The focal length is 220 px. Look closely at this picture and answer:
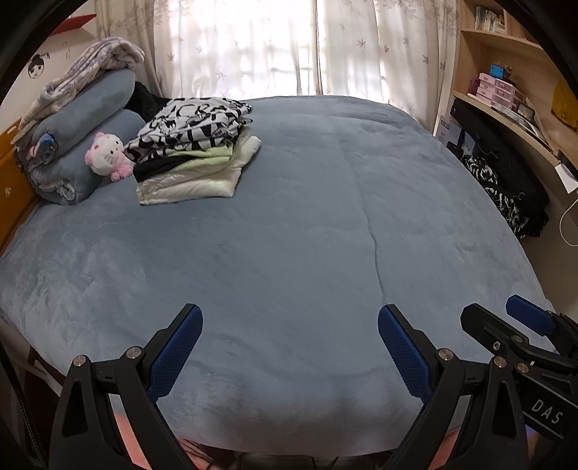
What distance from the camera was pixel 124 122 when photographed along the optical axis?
68.7 centimetres

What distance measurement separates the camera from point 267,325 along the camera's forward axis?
0.243m

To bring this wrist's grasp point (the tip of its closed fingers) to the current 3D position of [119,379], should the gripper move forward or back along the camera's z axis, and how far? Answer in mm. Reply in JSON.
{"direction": "back", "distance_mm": 82}

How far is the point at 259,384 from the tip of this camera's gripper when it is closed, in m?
0.130

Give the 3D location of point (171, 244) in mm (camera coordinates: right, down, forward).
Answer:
(-193, 1, 337)

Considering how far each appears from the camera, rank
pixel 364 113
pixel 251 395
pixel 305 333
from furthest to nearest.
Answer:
pixel 364 113 > pixel 305 333 > pixel 251 395

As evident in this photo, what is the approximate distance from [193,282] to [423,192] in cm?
48.9

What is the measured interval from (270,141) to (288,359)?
1.827 feet

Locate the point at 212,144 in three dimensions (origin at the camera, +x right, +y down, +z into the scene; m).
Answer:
(-0.143, -0.192, 0.378)

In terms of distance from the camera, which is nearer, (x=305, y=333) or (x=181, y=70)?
(x=305, y=333)

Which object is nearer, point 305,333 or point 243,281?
point 305,333

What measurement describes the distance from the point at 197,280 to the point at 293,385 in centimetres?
18.7

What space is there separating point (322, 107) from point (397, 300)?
92.2cm

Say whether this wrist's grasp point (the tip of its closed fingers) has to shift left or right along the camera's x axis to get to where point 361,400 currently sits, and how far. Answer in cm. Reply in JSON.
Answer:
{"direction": "right", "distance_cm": 7.7}

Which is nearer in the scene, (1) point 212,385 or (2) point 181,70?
(1) point 212,385

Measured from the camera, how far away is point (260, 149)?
21.55 inches

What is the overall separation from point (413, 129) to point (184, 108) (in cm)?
83.4

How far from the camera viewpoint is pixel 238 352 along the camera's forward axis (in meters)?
0.220

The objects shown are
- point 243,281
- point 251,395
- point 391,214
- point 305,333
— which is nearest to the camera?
point 251,395

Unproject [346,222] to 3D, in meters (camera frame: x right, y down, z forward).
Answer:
(0.098, -0.037, 0.357)

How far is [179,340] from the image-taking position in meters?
0.082

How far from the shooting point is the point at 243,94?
1.109 m

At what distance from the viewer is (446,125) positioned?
0.908 m

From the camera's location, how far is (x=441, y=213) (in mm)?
375

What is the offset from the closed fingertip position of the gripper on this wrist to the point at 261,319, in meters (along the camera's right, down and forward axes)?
(-0.029, 0.053, 0.118)

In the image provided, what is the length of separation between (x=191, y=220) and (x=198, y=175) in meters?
0.097

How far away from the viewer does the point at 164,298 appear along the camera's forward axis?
268 mm
